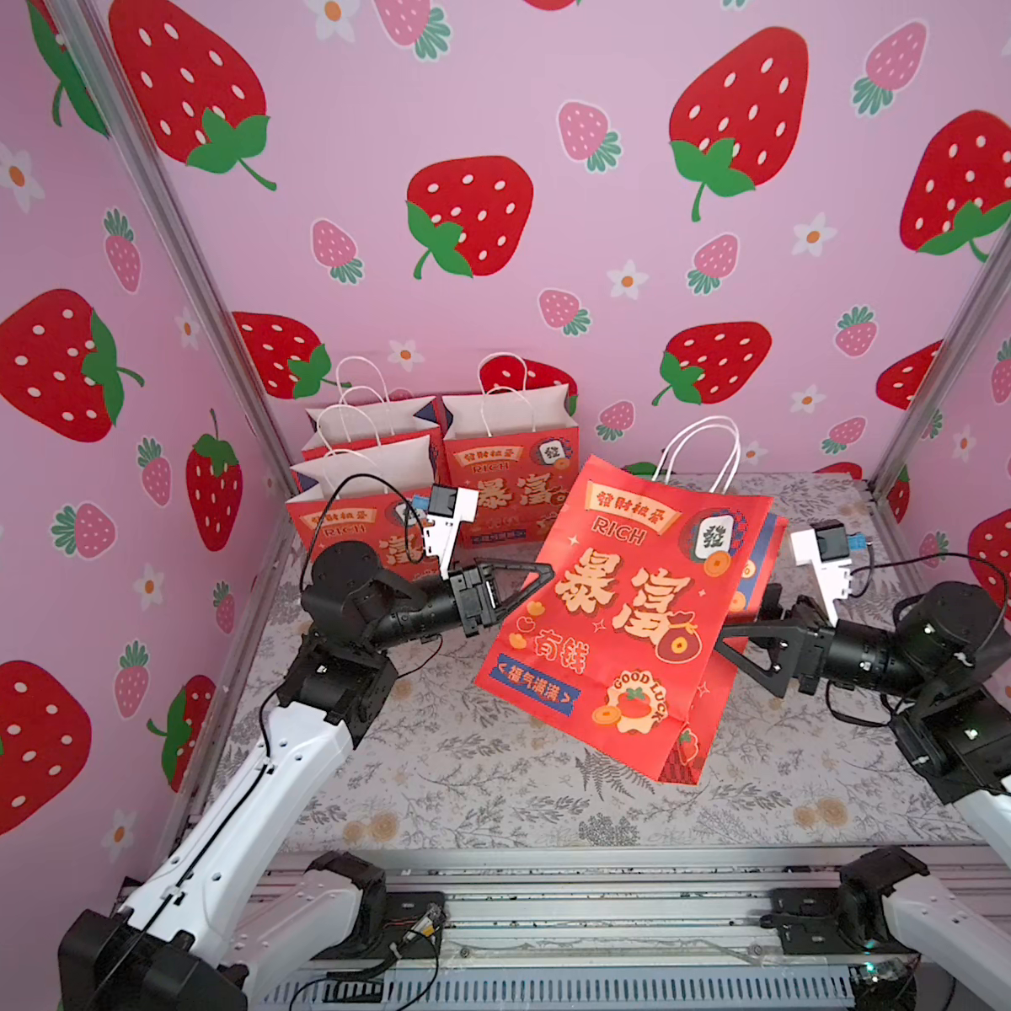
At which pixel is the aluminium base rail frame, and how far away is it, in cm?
(635, 930), 76.5 cm
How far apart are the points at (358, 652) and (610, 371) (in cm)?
72.1
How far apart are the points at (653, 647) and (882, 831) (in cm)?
53.7
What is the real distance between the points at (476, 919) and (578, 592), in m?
0.467
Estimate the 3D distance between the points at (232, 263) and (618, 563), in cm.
77.0
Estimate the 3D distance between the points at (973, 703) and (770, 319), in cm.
71.9
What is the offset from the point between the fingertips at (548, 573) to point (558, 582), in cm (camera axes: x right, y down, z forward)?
0.9, 0.9, -0.1
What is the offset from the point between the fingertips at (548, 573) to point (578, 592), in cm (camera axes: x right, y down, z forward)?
3.0, 1.9, -1.6
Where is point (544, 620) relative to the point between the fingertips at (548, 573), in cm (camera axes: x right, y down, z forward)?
-0.4, 4.6, -1.7
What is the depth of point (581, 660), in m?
0.571
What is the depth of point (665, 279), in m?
0.958
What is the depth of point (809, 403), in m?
1.131
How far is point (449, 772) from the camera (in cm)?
87.9
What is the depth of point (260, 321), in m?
1.011
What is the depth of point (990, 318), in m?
0.964
